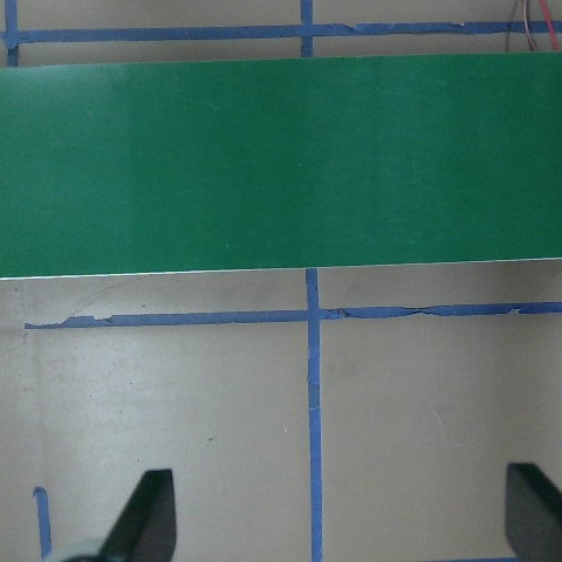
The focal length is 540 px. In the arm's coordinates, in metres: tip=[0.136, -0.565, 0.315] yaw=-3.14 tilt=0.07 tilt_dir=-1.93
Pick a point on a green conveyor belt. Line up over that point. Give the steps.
Green conveyor belt: at (110, 169)
Where the gripper would land: (302, 331)
Gap right in the image ≈ -0.139 m
Gap up in the image ≈ 0.132 m
Image right, in the arm's axes = (cos(yaw), sin(yaw)) = (cos(-3.14), sin(-3.14)) = (-1.000, -0.002)
Image up, in the arm's axes = (-sin(yaw), cos(yaw)) = (0.002, -1.000)
Move = gap right × image right + gap up × image up = -0.139 × (-1.000, -0.002) + 0.132 × (0.002, -1.000) = (0.139, -0.132) m
New position = tip + move = (0.136, -0.565) + (0.139, -0.132) = (0.275, -0.697) m
Distance to move = √(0.139² + (-0.132)²) = 0.192 m
Lined up to begin with (within 0.02 m)? 0.192 ≥ 0.02, so no
